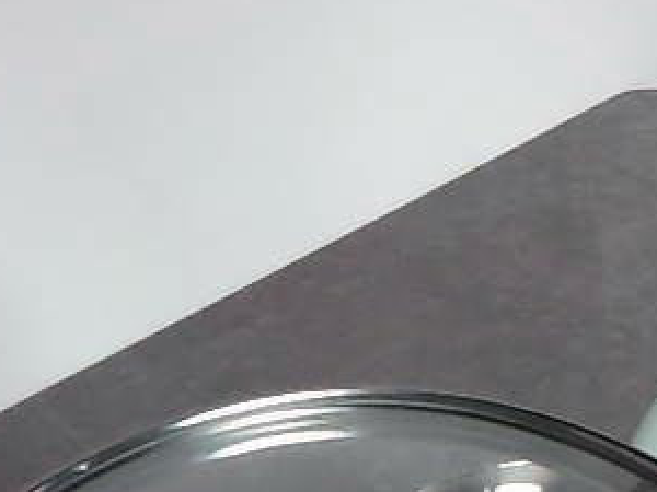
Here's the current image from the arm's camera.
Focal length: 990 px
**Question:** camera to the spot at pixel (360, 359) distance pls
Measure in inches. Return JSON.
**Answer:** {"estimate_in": 28.0}

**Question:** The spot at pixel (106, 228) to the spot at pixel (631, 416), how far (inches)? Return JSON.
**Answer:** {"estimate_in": 14.8}

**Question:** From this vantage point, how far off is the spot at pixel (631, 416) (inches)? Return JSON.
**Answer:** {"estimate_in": 25.6}

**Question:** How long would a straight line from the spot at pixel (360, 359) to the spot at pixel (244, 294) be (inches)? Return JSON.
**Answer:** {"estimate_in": 4.8}

